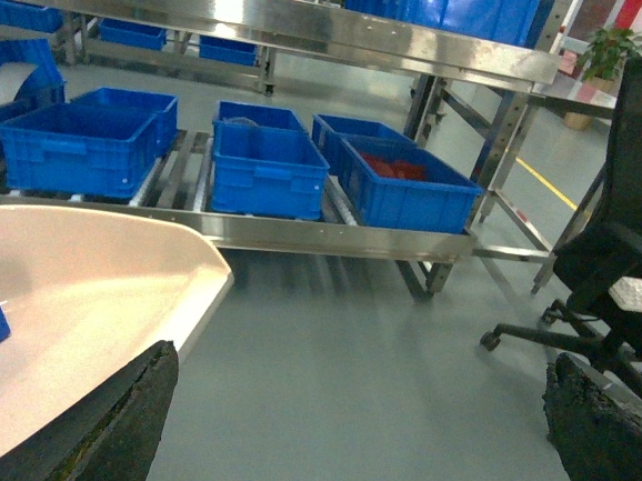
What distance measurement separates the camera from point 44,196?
4.040 ft

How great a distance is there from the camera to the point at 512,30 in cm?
104.2

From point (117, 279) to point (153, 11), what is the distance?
2.607ft

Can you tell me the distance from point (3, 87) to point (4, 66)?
92 mm

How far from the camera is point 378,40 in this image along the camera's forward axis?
0.971 meters

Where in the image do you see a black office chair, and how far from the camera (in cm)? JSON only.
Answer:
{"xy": [623, 258], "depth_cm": 102.3}

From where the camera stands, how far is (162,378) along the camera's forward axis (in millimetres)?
89

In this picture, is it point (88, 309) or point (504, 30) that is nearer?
point (88, 309)

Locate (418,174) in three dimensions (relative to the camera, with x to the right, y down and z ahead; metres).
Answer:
(0.374, -0.252, 1.711)

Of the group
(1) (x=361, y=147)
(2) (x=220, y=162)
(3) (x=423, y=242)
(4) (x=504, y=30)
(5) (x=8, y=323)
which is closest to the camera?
(5) (x=8, y=323)

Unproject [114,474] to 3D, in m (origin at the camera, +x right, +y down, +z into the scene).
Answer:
(-0.035, 0.040, 0.074)

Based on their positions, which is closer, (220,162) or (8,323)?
(8,323)

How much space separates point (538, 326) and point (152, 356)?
79.70 inches

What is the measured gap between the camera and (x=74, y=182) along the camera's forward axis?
120.9 cm

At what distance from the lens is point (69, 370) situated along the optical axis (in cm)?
22.0

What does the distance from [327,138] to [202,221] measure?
846 millimetres

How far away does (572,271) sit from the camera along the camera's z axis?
1181mm

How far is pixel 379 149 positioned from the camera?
1.806 m
